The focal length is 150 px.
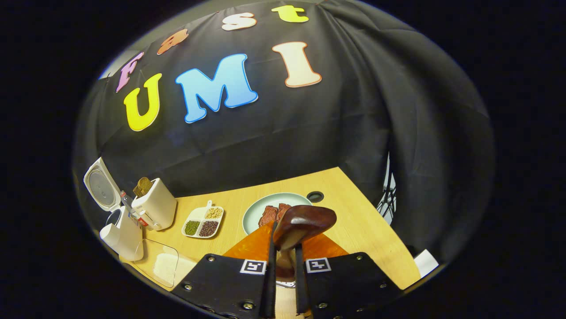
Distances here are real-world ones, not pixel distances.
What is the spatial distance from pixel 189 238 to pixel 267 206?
30.4 cm

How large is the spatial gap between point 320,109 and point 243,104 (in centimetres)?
32.0

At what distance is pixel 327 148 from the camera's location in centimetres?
60.9

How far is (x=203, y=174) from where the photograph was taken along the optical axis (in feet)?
1.974

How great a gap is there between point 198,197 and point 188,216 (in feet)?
0.466

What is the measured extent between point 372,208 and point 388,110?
16.95 inches

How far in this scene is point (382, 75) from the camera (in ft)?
1.202

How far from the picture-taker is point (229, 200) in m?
0.488

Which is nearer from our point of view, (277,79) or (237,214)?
(237,214)

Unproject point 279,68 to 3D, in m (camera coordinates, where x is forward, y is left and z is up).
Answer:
(0.474, 0.018, 0.448)

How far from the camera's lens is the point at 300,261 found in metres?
0.071

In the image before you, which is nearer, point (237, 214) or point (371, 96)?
point (237, 214)

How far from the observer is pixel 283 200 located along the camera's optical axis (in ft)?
1.368

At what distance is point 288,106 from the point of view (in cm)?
53.8

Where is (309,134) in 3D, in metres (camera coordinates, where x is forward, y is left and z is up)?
(0.580, -0.108, 0.134)

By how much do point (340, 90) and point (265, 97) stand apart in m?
0.328

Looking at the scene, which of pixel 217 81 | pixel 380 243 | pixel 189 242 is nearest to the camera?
pixel 380 243

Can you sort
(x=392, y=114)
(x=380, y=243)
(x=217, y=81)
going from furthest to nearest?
(x=217, y=81), (x=392, y=114), (x=380, y=243)

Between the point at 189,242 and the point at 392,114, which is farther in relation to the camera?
the point at 392,114

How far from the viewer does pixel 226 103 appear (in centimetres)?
50.6

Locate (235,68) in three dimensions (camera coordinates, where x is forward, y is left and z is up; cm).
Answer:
(45.0, 20.8, 45.2)

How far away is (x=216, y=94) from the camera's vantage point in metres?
0.482

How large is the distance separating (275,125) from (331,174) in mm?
313
